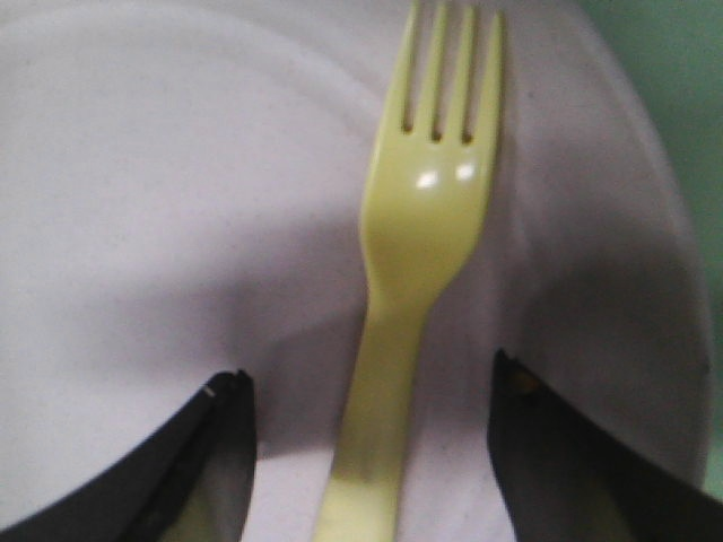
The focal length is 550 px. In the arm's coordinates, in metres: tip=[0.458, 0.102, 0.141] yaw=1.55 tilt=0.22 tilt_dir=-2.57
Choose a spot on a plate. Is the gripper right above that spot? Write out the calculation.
Plate: pixel (186, 140)
Spot straight below the gripper: (376, 392)
Offset right in the picture ~ -0.043 m
Offset up in the picture ~ 0.056 m
Picture right, in the arm's axes = (cos(yaw), sin(yaw)) = (cos(1.55), sin(1.55)) = (0.021, 1.000)
Picture up, in the arm's axes = (-sin(yaw), cos(yaw)) = (-1.000, 0.021)
Move = offset right * picture right + offset up * picture up = -0.043 * (0.021, 1.000) + 0.056 * (-1.000, 0.021) = (-0.057, -0.042) m
Goal = tip + move = (0.458, 0.102) + (-0.057, -0.042) = (0.401, 0.060) m
Length of the move = sqrt((-0.057)**2 + (-0.042)**2) = 0.071 m
Lined up (within 0.02 m)? 0.071 >= 0.02, so no
